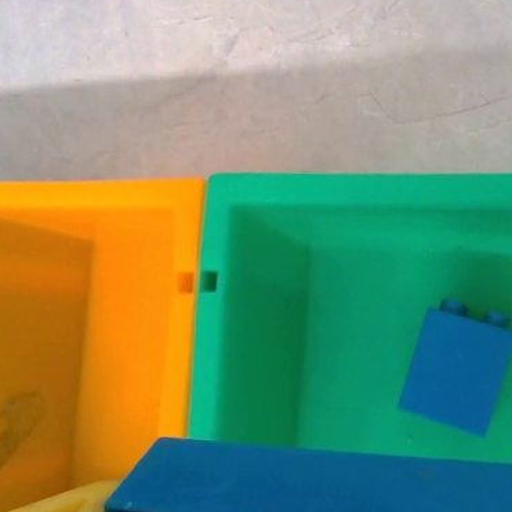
Poking the blue lego at [336, 503] so it moves away from the image's vertical centre line: right or left side?
=> Left
Which side of the photo is the blue lego at [336, 503] on, right or left?
=> Right
